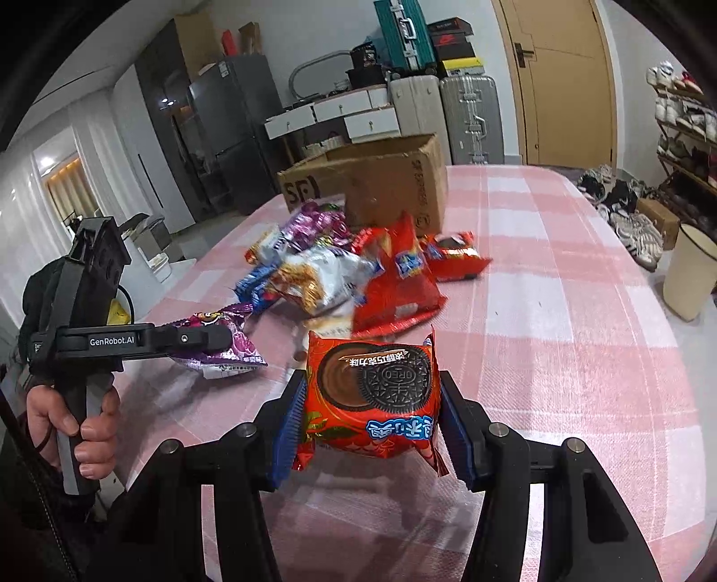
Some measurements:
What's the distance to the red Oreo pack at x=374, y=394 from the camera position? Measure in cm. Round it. Somewhere near 10cm.
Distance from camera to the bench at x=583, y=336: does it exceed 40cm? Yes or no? no
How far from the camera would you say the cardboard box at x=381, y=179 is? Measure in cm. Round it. It's 32cm away.
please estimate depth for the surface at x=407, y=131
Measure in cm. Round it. About 181cm from the camera.
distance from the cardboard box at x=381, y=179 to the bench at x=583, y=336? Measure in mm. About 288mm.
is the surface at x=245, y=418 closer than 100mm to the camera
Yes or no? no
